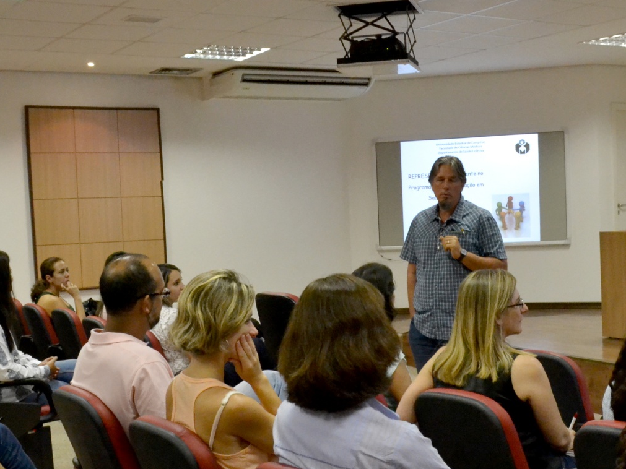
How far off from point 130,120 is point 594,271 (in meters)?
5.73

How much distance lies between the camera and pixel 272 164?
36.5ft

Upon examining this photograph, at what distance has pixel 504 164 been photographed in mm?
11010

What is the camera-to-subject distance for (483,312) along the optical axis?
285cm

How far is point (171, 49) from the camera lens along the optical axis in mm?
8630

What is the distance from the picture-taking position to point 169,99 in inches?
414

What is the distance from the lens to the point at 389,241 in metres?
11.4

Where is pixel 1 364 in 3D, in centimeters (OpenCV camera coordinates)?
(-157, 66, 455)

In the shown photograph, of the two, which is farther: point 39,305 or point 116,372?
point 39,305

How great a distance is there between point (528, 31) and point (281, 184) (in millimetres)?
3870

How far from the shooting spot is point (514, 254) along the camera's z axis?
1108 cm

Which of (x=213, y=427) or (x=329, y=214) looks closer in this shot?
(x=213, y=427)

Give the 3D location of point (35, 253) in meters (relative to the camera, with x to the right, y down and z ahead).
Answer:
(-2.97, 0.21, 9.74)

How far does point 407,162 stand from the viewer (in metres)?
11.3

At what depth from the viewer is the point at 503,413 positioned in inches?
99.1

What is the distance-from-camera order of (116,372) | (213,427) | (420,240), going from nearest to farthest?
(213,427) → (116,372) → (420,240)

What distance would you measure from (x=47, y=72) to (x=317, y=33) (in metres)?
3.38

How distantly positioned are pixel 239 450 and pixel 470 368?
0.86 m

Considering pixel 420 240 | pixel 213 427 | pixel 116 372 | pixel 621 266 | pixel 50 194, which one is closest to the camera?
pixel 213 427

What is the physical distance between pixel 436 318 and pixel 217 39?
14.8 ft

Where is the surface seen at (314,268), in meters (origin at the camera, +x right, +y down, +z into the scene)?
(0.03, 0.43, 11.32)

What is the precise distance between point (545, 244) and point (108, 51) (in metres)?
5.60

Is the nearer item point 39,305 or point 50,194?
point 39,305
